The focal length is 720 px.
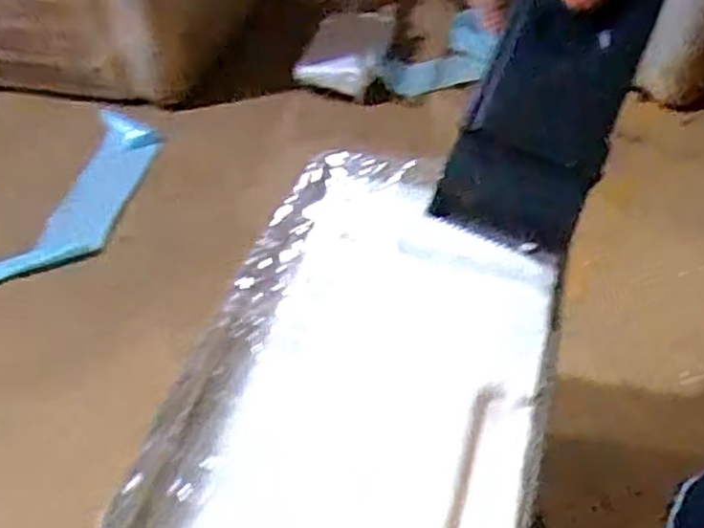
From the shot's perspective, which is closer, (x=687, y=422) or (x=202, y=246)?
(x=687, y=422)

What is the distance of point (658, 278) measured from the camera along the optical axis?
743mm

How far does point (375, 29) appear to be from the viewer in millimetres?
1219

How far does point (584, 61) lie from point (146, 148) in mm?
736

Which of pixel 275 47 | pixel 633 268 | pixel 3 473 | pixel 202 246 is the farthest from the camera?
pixel 275 47

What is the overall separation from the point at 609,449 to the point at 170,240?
1.774 ft

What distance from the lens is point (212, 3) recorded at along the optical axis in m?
1.00

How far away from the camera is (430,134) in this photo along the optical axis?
112.3 centimetres

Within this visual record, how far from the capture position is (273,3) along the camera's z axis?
108.8 cm

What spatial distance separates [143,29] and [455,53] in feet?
1.57

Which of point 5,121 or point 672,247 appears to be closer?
point 672,247

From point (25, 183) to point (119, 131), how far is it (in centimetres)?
24.0

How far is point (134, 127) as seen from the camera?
37.57 inches

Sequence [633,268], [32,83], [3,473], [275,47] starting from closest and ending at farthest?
[3,473]
[633,268]
[32,83]
[275,47]

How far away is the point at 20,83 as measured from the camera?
1.03 metres

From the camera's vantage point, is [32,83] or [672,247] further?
[32,83]

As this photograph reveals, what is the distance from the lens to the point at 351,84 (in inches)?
40.79

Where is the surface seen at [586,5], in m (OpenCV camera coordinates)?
(0.093, -0.103, 0.281)

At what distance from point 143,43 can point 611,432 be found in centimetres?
80.7

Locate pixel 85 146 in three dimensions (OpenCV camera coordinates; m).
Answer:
(-0.401, -0.177, 1.098)

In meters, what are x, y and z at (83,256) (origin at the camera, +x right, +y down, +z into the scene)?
(-0.295, -0.008, 0.803)

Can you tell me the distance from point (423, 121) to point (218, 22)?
33.5 centimetres

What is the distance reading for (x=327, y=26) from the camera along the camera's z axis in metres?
1.18
